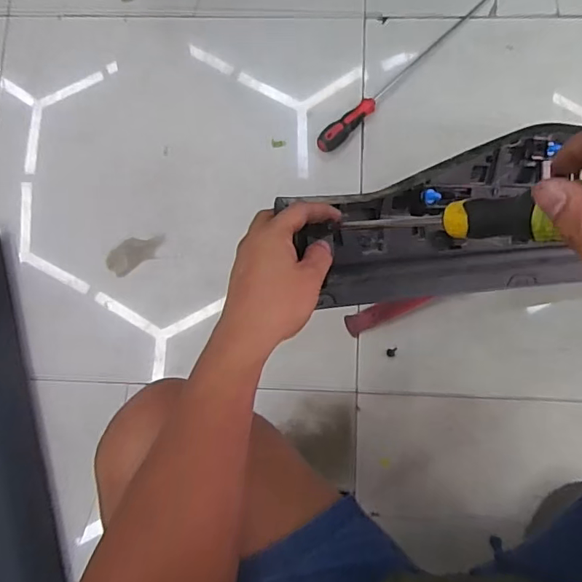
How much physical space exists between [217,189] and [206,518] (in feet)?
1.89

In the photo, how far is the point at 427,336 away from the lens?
751mm

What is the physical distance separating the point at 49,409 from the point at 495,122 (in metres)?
0.83

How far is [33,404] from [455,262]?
2.207 feet

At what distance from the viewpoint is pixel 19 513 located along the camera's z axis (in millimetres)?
800

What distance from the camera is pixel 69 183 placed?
2.687ft

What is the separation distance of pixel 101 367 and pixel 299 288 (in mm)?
546

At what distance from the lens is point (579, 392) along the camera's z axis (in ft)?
2.36

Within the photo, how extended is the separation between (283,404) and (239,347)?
0.42 metres

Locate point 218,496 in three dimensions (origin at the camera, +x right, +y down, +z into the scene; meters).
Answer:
(-0.048, 0.135, 0.344)

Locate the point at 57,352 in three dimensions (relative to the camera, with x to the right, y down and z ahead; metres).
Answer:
(-0.357, 0.093, 0.803)

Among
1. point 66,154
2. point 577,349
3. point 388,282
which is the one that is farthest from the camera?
point 66,154

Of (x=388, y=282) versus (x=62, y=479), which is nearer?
(x=388, y=282)

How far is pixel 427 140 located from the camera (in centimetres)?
81.4

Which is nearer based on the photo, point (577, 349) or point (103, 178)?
point (577, 349)

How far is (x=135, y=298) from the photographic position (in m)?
0.81

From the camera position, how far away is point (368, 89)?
2.661 feet

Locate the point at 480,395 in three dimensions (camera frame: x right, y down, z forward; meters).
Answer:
(0.273, 0.151, 0.736)

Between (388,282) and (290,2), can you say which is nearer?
(388,282)

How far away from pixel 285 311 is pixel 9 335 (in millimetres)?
637

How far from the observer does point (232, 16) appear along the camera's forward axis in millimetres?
856

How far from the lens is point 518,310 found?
0.73 metres

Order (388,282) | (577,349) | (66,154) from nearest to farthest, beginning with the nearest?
(388,282) < (577,349) < (66,154)
